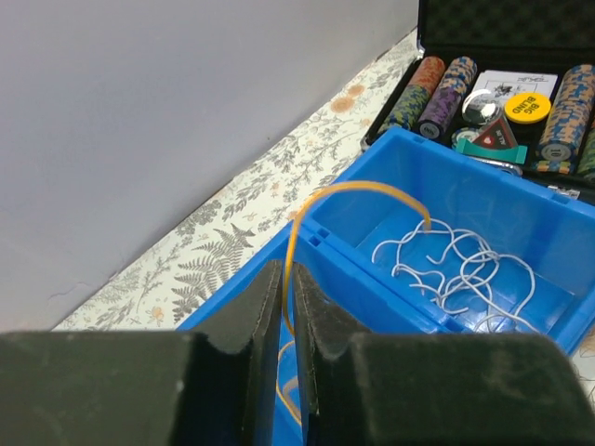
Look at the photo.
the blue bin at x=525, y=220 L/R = right
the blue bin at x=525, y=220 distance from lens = 32.0 centimeters
